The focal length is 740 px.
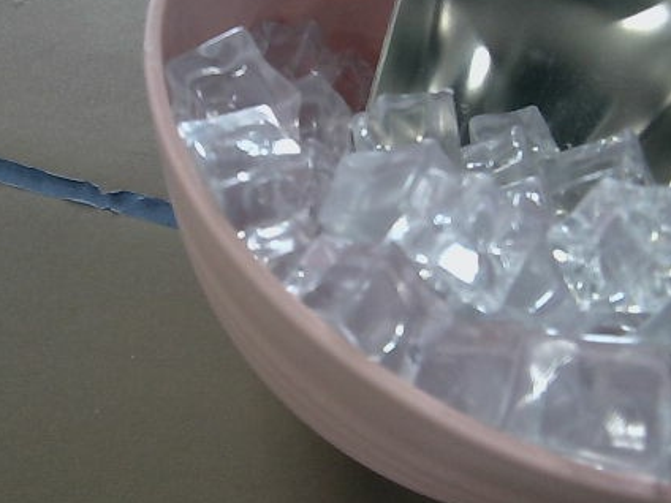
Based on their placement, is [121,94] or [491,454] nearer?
[491,454]

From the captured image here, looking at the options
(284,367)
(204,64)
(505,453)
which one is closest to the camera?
(505,453)

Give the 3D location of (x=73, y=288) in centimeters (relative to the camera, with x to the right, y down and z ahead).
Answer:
(-8.5, 1.2, 23.4)

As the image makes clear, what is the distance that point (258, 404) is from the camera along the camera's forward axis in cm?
22.7

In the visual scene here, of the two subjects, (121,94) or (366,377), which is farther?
(121,94)

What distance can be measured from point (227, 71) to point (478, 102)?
7.6cm

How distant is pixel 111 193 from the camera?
254 mm

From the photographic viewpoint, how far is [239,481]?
0.705 feet

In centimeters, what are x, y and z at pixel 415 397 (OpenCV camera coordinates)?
(1.4, 2.5, 12.9)

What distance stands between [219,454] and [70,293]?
71 millimetres

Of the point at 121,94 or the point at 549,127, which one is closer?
the point at 549,127

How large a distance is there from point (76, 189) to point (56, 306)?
4.5 cm

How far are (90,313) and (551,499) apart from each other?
152mm

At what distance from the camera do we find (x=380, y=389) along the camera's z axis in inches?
5.11

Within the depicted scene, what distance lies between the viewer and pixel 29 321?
226mm

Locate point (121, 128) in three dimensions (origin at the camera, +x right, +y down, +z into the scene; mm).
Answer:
(-79, -45, 269)

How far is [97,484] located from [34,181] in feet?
0.353

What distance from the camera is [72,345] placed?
0.225 meters

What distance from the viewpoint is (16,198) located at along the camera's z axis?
0.247 m

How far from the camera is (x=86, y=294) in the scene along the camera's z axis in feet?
0.769

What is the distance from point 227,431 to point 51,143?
12.3cm

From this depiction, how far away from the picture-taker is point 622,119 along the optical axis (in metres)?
0.216

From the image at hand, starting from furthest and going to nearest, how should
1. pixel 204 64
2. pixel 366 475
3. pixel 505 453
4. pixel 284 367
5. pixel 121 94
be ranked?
1. pixel 121 94
2. pixel 366 475
3. pixel 204 64
4. pixel 284 367
5. pixel 505 453
